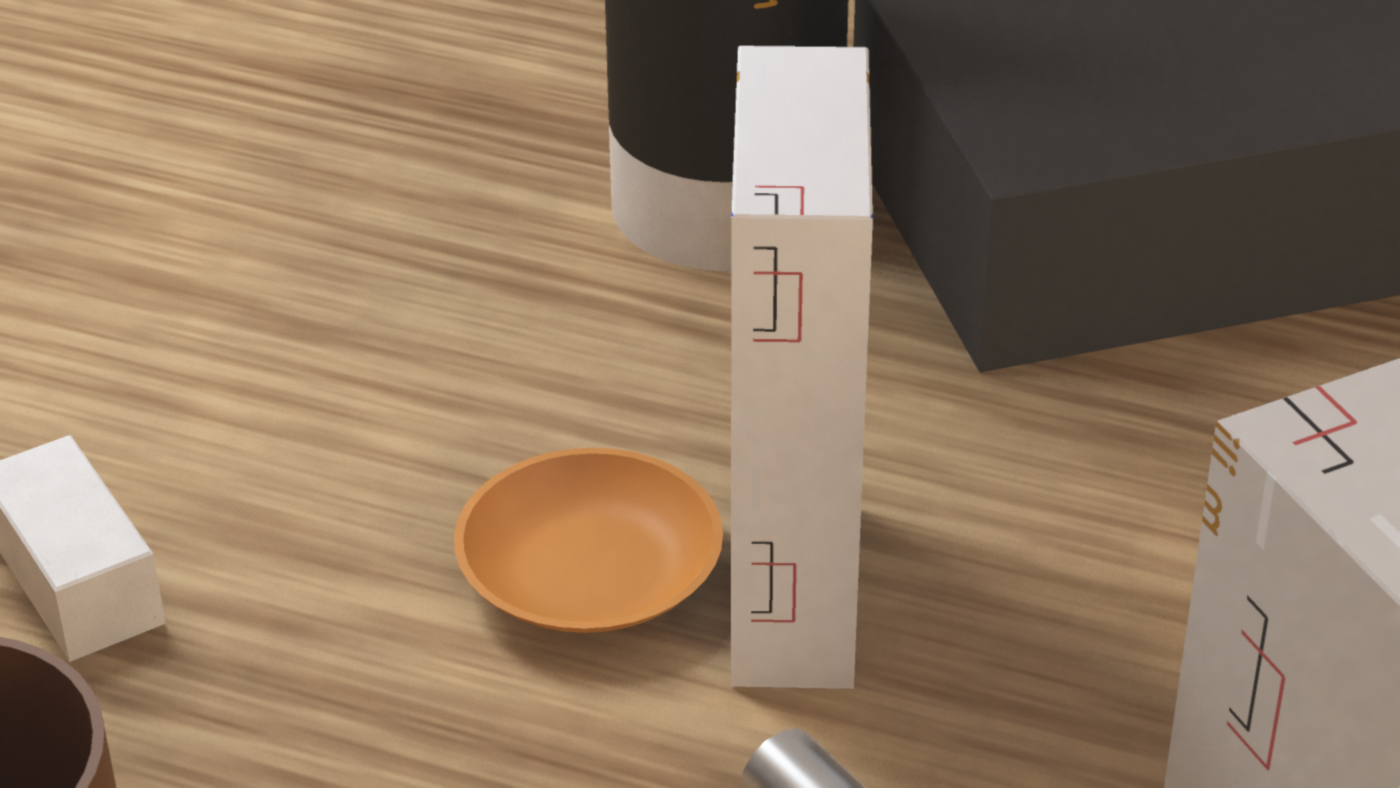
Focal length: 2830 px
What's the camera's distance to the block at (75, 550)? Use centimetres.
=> 88 cm from the camera.
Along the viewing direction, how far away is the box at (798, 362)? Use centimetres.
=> Around 79 cm.
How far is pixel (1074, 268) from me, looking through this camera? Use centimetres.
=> About 98 cm from the camera.
